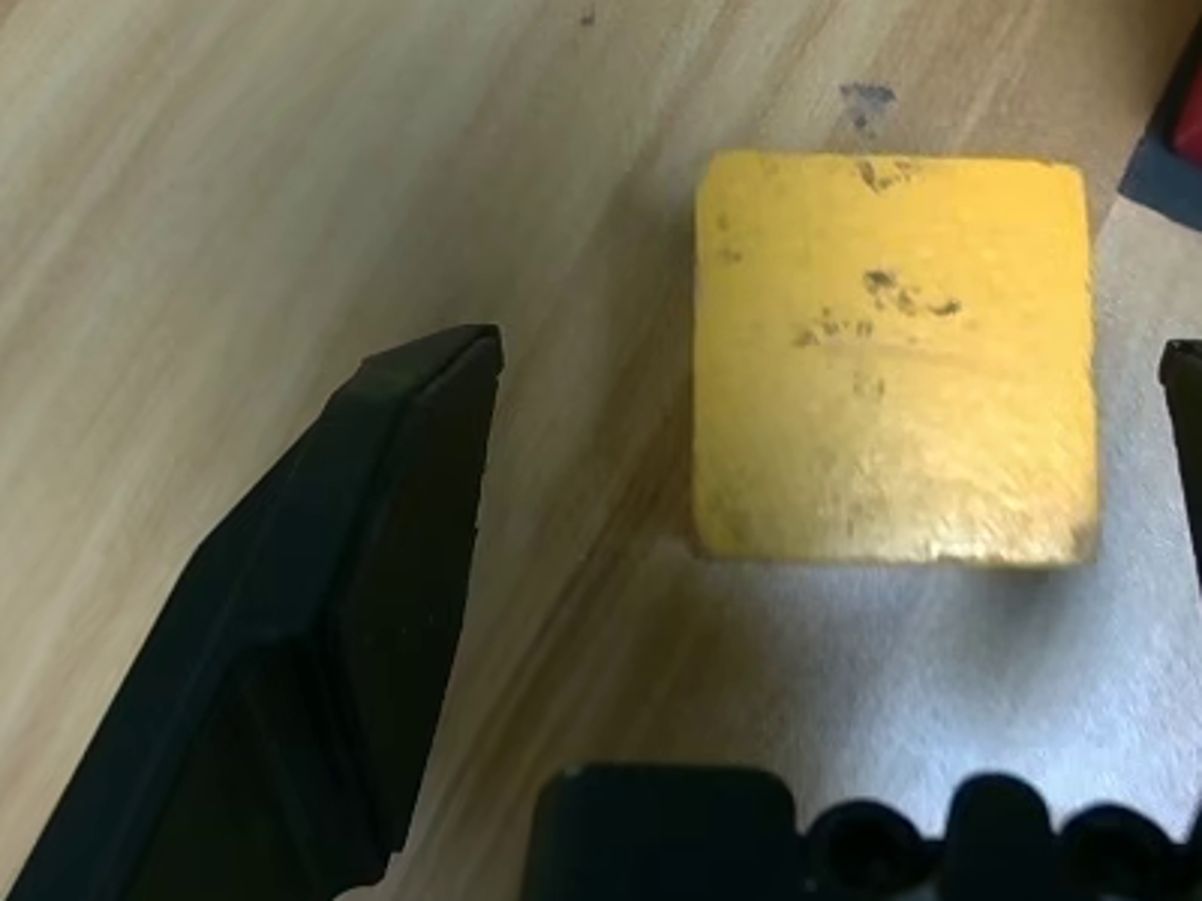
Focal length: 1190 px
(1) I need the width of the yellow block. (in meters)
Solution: The yellow block measures 0.04 m across.
